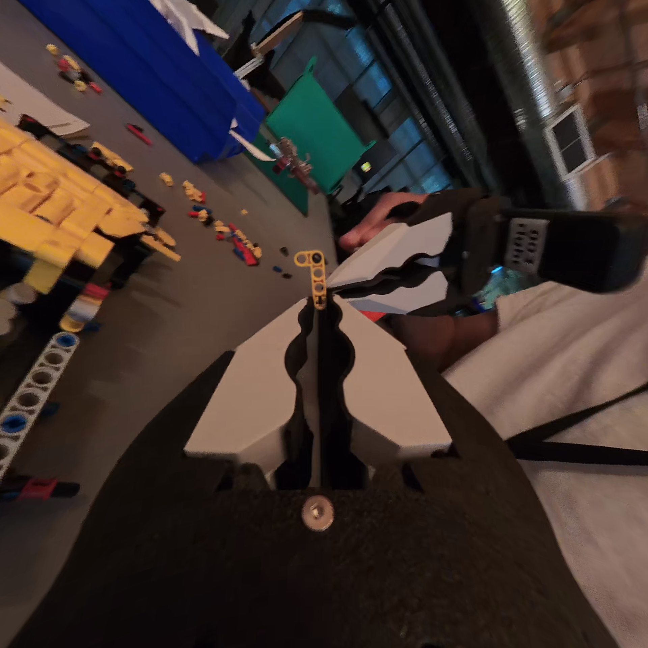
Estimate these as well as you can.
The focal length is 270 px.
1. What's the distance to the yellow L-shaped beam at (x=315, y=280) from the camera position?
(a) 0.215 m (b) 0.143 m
(b) 0.143 m
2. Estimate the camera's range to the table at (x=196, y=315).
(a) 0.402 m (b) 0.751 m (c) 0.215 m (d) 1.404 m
(c) 0.215 m
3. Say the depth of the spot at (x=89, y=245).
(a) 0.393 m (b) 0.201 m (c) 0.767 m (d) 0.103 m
(d) 0.103 m
